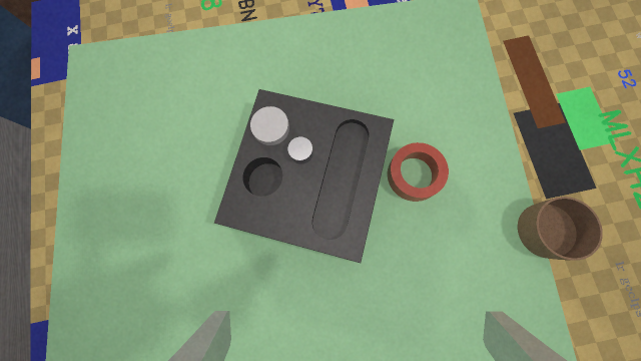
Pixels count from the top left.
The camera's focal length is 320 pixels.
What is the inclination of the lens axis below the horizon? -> 77 deg
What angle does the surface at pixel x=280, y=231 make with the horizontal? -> 0 deg
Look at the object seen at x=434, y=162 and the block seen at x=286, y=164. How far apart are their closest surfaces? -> 8 mm
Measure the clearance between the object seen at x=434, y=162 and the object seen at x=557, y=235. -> 71 mm
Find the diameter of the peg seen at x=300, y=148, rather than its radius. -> 19 mm
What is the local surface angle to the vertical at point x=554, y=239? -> 90 deg
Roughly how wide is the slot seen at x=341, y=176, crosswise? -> 28 mm
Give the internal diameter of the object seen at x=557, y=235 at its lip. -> 46 mm
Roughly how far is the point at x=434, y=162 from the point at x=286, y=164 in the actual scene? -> 128 mm
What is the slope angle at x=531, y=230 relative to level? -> 89 deg
